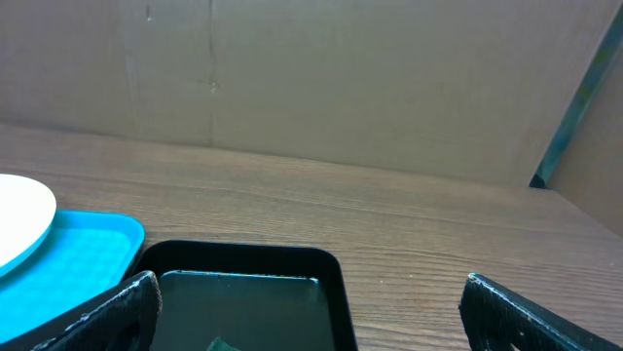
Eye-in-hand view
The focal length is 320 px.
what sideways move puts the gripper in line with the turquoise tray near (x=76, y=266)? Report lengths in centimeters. left: 23
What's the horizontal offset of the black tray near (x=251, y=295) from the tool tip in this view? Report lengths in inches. left: 2
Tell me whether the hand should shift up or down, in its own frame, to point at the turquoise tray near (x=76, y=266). down
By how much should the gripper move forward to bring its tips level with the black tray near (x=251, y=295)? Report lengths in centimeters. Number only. 16
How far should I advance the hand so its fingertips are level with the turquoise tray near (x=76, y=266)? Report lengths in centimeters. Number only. 17
